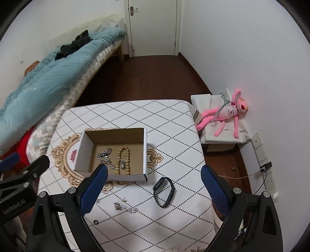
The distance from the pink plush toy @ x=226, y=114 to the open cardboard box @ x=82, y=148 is 78 cm.
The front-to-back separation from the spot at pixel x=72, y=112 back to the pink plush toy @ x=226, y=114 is 23 cm.
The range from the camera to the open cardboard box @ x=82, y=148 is 28 cm.
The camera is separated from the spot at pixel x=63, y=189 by 25 cm.
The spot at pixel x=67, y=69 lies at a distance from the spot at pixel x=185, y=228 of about 87 cm.
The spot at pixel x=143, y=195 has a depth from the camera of 26 cm.
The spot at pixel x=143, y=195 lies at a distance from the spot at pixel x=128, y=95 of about 108 cm.
